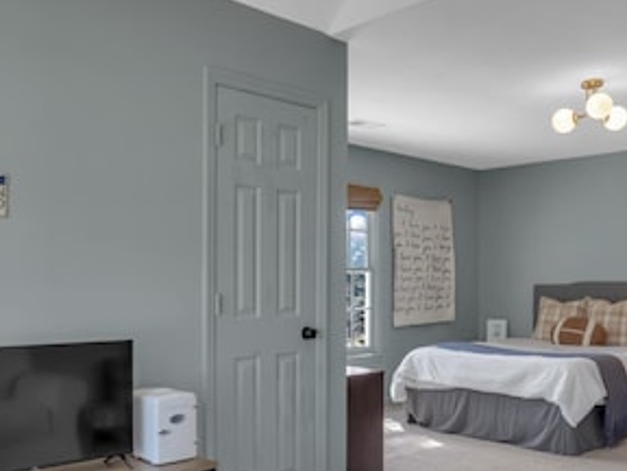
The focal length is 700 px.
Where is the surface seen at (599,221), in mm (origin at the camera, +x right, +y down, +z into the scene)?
(2902, -129, 7062)

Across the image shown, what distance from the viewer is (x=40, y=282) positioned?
2.72 metres

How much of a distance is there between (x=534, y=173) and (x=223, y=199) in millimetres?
5173

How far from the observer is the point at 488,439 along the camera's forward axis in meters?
5.25

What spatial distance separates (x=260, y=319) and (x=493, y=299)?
504 centimetres

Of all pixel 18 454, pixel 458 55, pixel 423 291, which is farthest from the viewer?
pixel 423 291

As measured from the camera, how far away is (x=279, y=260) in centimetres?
354

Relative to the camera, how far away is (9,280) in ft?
8.69

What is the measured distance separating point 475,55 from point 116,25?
208cm

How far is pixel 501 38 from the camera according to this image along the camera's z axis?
12.6ft

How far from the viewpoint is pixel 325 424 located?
367 centimetres

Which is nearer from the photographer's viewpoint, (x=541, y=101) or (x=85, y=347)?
(x=85, y=347)

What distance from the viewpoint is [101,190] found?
2.93 meters

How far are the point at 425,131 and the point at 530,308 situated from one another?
103 inches

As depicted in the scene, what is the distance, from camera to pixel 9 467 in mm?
2373

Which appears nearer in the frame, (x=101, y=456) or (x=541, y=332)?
(x=101, y=456)

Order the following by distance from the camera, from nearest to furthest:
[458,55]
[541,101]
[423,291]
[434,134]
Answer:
1. [458,55]
2. [541,101]
3. [434,134]
4. [423,291]

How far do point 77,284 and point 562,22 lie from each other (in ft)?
8.73

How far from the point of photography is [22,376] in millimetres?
2436

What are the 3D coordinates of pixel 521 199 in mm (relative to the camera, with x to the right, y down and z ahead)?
(2293, -378, 7725)

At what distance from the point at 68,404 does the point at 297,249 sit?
1.45 meters

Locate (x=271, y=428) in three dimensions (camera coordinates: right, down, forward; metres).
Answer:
(-0.21, 0.97, 3.43)

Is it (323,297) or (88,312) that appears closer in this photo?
(88,312)
